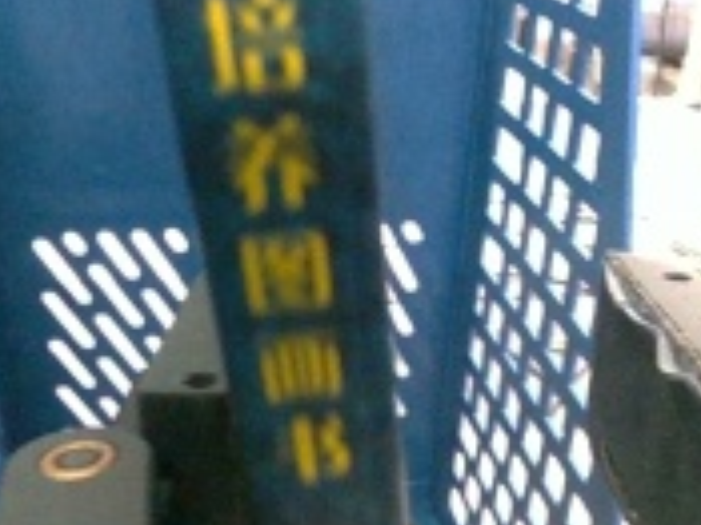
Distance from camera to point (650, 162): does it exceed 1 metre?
yes
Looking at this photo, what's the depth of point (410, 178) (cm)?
29.9 centimetres
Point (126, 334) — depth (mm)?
308 millimetres
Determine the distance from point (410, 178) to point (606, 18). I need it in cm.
10.5 centimetres
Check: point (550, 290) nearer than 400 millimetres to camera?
yes
